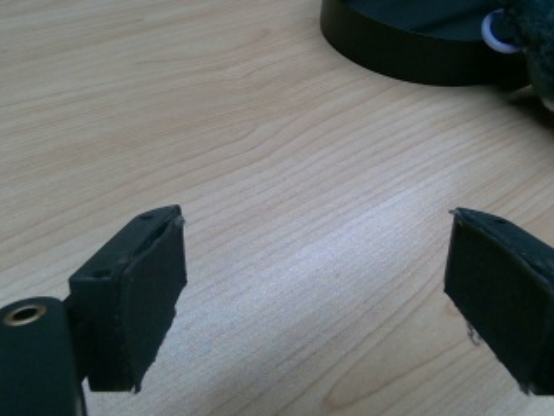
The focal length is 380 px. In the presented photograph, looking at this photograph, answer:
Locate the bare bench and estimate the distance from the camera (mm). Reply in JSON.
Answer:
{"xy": [260, 174], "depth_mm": 186}

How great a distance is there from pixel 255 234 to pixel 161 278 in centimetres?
8.0

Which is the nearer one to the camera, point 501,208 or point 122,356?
point 122,356

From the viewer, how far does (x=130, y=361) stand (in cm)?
7.1

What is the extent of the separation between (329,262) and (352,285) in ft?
0.04

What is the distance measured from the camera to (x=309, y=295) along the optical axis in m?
0.15

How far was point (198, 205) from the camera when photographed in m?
0.17

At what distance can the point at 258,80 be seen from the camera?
236mm

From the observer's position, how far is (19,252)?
0.506 feet

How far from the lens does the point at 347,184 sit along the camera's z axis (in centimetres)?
18.4

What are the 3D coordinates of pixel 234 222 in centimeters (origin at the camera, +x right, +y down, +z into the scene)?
(-1.9, 0.7, 16.7)

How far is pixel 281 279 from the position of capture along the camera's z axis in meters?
0.15

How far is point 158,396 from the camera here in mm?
123

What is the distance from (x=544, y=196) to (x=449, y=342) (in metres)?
0.10

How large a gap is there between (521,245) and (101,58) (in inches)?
10.20

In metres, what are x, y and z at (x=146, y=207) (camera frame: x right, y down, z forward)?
(-0.059, 0.000, 0.170)

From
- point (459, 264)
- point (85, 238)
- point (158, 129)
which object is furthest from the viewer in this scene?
point (158, 129)

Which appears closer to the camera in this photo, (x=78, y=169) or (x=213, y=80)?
(x=78, y=169)
